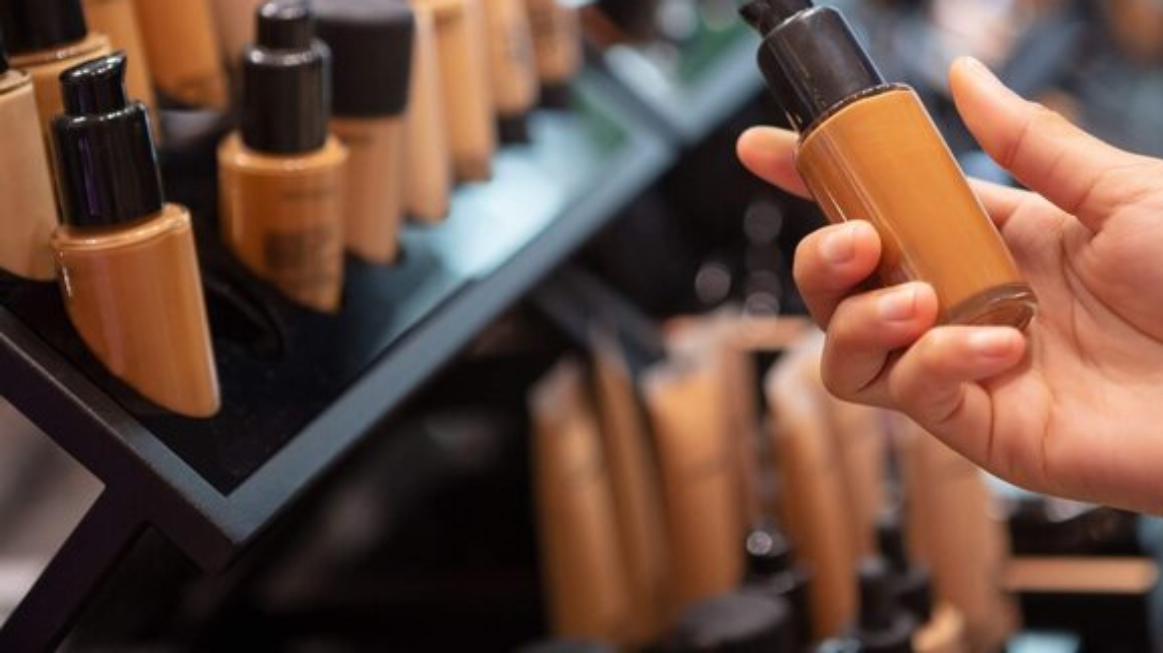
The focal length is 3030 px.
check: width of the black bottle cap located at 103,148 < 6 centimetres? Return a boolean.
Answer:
True
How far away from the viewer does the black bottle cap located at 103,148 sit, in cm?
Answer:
Approx. 86.1 centimetres.
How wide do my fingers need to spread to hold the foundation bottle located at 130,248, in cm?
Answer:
Approx. 4.0 centimetres.
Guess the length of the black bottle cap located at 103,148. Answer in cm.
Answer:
Approx. 4.7 centimetres.
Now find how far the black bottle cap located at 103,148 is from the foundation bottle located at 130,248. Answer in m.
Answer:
Approx. 0.030 metres.
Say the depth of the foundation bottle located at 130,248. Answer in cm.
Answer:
Approx. 86.7 centimetres.
